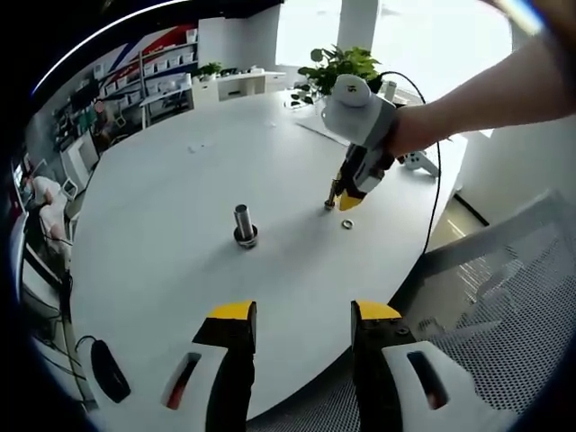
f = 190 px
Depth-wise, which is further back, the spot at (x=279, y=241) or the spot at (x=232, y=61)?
The spot at (x=232, y=61)

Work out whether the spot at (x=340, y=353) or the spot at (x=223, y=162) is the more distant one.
The spot at (x=223, y=162)

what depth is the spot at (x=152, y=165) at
42.9 cm

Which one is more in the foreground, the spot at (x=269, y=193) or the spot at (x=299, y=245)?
The spot at (x=299, y=245)

